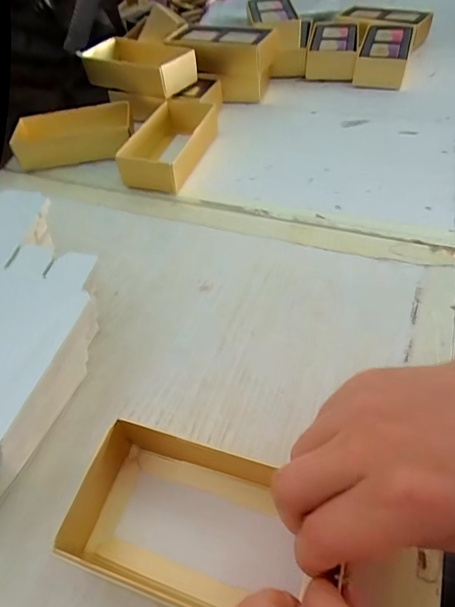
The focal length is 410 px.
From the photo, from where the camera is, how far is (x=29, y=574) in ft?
0.610

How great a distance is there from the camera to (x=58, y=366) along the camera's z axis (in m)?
0.231

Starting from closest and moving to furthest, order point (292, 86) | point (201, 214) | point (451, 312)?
point (451, 312), point (201, 214), point (292, 86)

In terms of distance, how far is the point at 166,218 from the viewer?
34.7 centimetres

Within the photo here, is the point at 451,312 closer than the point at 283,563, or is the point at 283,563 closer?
the point at 283,563

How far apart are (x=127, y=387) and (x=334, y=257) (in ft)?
0.560

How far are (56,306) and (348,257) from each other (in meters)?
0.202

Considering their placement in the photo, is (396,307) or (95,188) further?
(95,188)

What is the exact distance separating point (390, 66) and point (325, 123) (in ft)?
0.386

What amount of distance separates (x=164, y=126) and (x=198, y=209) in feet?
0.470

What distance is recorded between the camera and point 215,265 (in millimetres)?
303

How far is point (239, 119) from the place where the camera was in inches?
17.71

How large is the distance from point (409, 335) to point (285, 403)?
0.296 ft

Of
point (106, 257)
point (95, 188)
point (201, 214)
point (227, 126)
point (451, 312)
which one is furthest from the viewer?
point (227, 126)

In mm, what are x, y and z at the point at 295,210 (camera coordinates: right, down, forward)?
(56, -77, 336)

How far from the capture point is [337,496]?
0.467 feet

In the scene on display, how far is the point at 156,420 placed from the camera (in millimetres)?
227

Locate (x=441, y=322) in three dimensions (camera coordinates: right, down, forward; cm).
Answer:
(13.4, 1.2, 25.4)

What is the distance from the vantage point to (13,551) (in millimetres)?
192

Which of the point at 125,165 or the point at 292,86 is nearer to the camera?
the point at 125,165

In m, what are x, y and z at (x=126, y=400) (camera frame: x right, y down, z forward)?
(-0.059, 0.057, 0.237)

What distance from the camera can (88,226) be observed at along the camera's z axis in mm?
340

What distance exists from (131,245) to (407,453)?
25.1 cm
